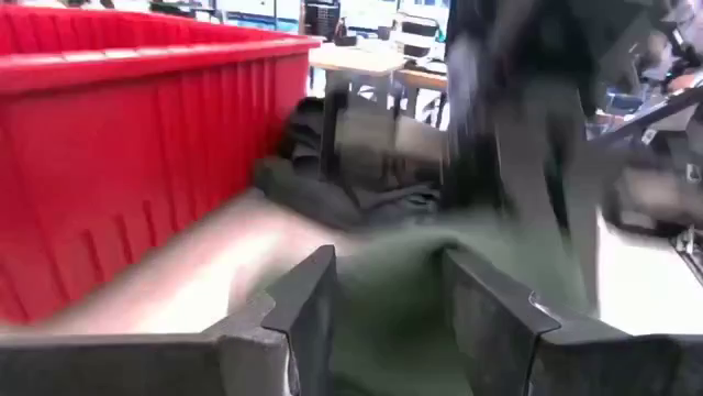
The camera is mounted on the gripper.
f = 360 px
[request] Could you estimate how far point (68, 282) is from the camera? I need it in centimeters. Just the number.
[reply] 30.2
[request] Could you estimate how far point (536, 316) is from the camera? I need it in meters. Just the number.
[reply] 0.063
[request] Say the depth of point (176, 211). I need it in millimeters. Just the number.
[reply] 404
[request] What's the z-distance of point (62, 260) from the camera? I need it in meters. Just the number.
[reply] 0.292
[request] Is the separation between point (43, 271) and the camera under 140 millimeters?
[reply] no
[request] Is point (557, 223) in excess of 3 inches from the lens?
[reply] yes
